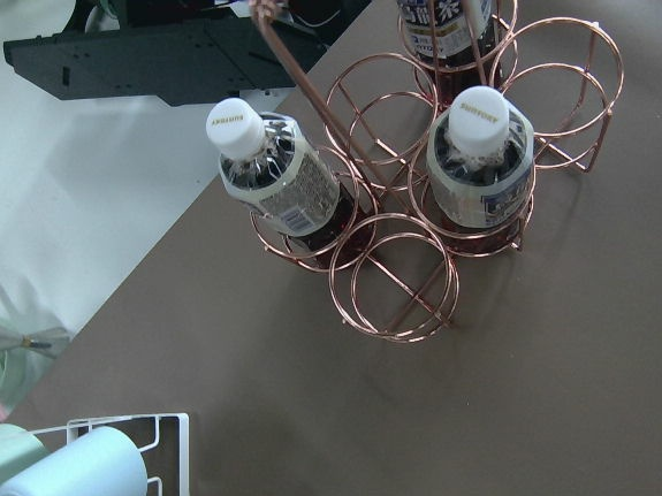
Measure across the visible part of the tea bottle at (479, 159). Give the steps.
True size: about 5.9 cm
Edges: (426, 159), (532, 159)
Apparent size = 532 - 426 = 106 px
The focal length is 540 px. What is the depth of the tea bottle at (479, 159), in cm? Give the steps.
Depth = focal length * true size / apparent size = 540 * 5.9 / 106 = 30.1 cm
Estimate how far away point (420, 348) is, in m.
0.470
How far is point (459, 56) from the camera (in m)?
0.372
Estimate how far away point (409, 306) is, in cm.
47.7
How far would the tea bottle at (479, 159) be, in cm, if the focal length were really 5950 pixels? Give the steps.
Depth = focal length * true size / apparent size = 5950 * 5.9 / 106 = 331.2 cm
